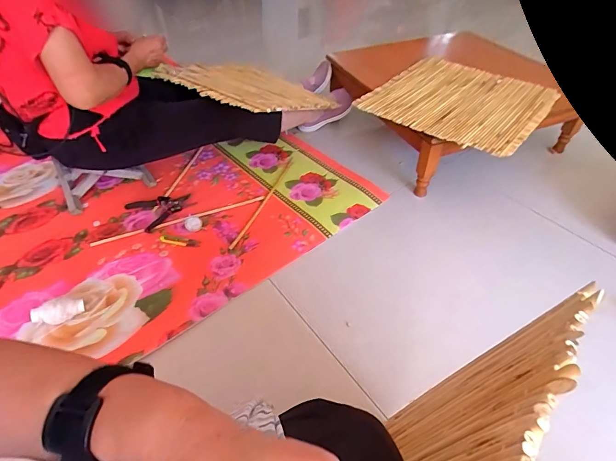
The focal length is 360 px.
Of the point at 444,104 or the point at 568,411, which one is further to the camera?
the point at 444,104

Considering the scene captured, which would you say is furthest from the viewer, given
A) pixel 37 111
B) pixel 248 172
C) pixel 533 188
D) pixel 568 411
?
pixel 248 172

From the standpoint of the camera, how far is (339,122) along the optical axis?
178.3 cm

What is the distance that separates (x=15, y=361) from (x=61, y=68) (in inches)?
30.58

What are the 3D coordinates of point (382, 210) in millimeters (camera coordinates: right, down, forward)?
(234, -62, 1143)

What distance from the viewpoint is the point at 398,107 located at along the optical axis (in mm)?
1113

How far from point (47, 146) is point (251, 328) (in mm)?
739

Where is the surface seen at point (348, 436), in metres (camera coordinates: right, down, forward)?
(0.076, 0.385, 0.675)

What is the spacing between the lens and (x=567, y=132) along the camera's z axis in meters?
1.292

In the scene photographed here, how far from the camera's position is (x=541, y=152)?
51.00 inches

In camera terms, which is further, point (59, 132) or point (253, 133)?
point (253, 133)

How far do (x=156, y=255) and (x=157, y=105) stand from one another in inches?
18.62

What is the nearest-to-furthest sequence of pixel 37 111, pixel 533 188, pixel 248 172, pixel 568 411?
pixel 568 411, pixel 37 111, pixel 533 188, pixel 248 172

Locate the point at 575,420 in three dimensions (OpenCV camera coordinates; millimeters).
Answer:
(519, 369, 703)

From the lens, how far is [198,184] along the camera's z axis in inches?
50.74

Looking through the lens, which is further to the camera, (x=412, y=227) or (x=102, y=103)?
(x=412, y=227)

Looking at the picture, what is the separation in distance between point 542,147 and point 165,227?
1.353m

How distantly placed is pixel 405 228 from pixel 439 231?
0.113 m

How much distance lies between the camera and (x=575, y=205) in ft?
3.507

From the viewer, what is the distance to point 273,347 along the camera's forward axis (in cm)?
87.2

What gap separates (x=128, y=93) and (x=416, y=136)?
82.2cm

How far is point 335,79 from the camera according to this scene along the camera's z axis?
157.0 cm

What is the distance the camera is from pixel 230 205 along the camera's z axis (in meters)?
1.171
